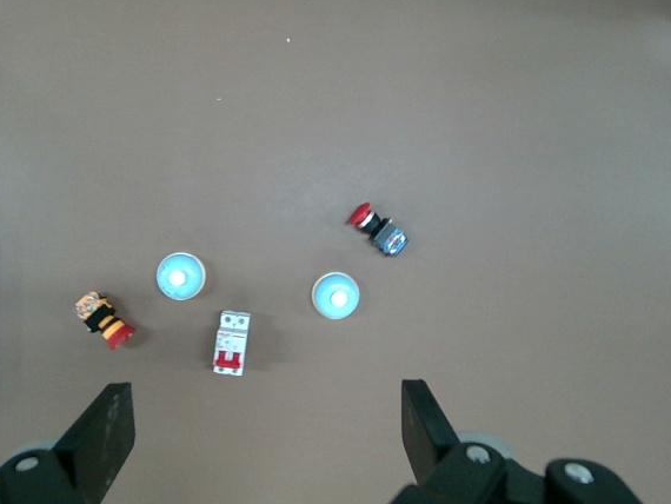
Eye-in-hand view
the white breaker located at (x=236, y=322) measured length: 76 mm
